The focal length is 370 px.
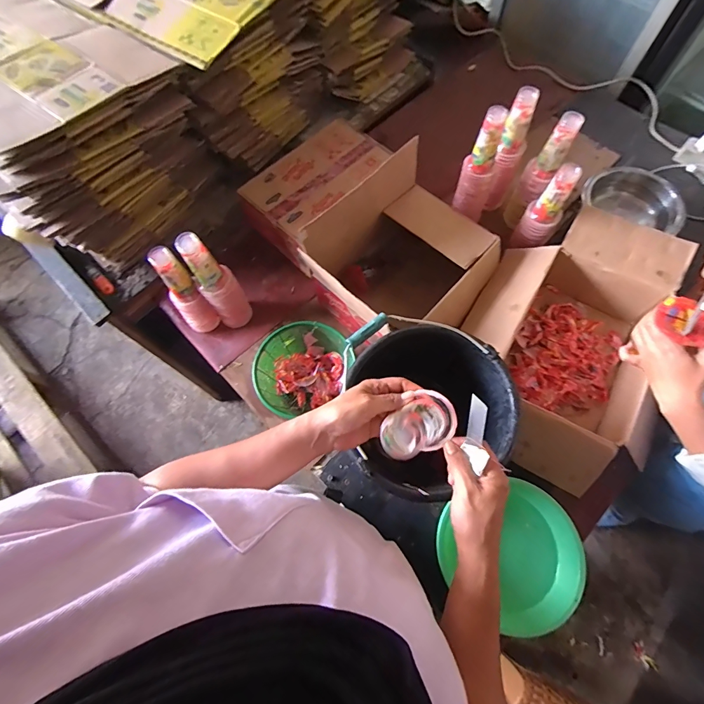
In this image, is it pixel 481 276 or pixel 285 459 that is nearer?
pixel 285 459

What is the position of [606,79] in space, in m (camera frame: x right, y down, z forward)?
(0.780, -0.835, 1.133)

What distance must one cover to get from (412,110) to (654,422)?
1.032 m

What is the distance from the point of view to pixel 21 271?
1.689 m

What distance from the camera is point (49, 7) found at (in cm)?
84.2

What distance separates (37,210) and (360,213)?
1.946 ft

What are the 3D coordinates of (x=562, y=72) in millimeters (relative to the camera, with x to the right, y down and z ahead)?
(682, -905, 1197)

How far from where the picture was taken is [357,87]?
3.569 feet

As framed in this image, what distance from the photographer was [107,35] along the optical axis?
73.6cm

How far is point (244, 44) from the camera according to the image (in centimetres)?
79.3

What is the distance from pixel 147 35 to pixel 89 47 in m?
0.120

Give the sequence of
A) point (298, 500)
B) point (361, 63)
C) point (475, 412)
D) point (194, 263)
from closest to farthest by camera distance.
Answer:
point (298, 500), point (475, 412), point (194, 263), point (361, 63)

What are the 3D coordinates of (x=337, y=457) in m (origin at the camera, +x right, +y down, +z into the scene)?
(-0.029, 0.216, 0.759)

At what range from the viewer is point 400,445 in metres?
0.341

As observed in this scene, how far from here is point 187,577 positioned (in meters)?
0.227

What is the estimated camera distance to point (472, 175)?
0.816 m

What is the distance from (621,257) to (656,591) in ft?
3.654

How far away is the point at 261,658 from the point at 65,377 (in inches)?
69.31

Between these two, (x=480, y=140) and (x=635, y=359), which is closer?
(x=635, y=359)

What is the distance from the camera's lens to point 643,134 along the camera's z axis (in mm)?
1051

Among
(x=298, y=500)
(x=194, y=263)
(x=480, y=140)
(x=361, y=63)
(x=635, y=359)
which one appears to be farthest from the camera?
(x=361, y=63)

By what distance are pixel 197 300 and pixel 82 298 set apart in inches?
10.63

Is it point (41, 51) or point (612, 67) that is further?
point (612, 67)
